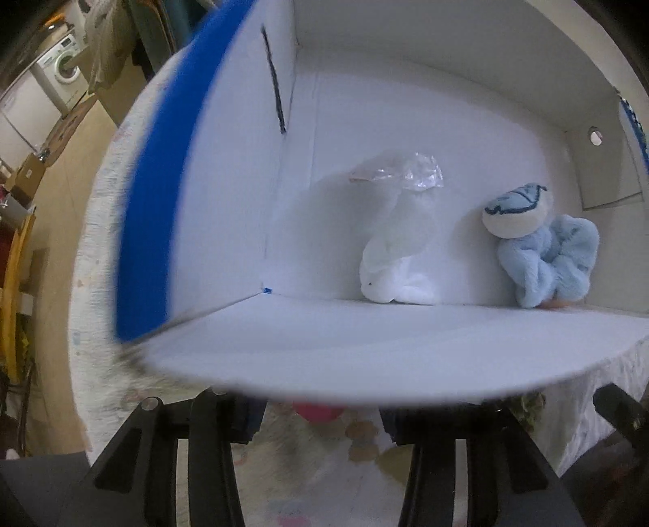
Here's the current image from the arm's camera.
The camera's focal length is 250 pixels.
Pixel (177, 416) appears at a camera distance of 0.064 metres.
From the viewpoint of this photo, pixel (284, 207) is 0.149 metres away.
The actual distance between pixel (334, 193) and pixel (284, 207) is close to 0.032 metres.
From where the picture was taken, pixel (416, 238) is about 0.112 metres away.
